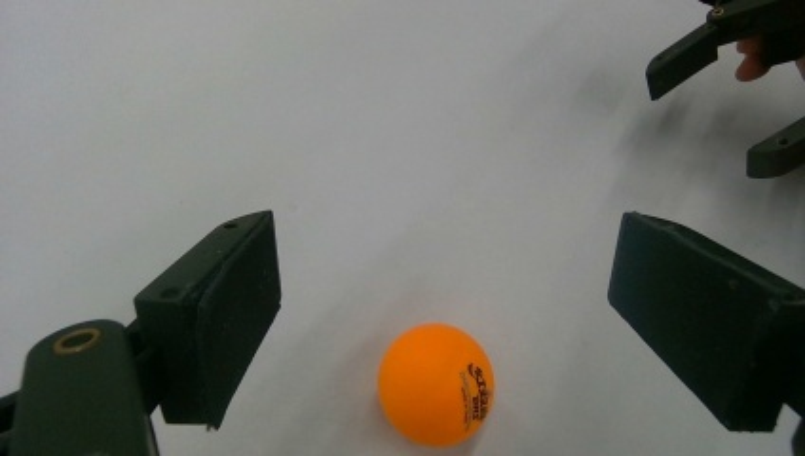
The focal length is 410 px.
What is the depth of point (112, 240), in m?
0.178
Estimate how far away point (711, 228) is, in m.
0.229
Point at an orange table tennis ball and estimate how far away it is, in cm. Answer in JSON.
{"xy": [433, 379], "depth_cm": 12.8}
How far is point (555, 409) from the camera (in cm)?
16.4
